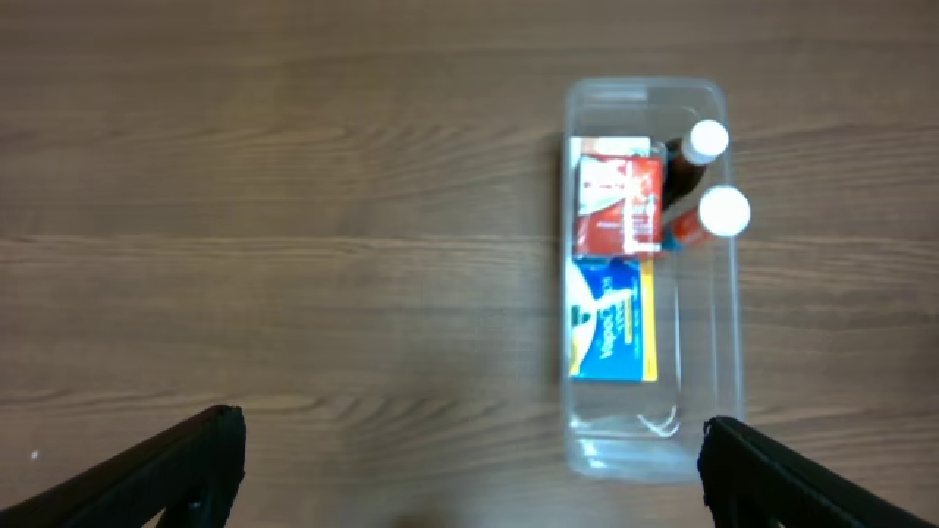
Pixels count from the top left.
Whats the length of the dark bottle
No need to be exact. 7 centimeters
